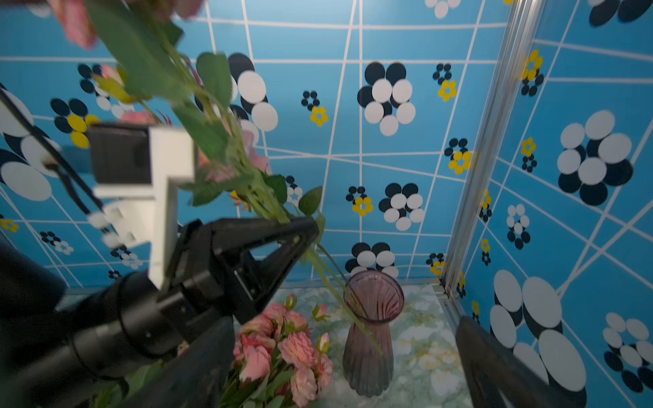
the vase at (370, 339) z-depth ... 35 cm
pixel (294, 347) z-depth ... 41 cm
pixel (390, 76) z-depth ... 46 cm
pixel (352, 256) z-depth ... 68 cm
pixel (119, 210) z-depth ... 13 cm
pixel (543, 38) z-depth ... 39 cm
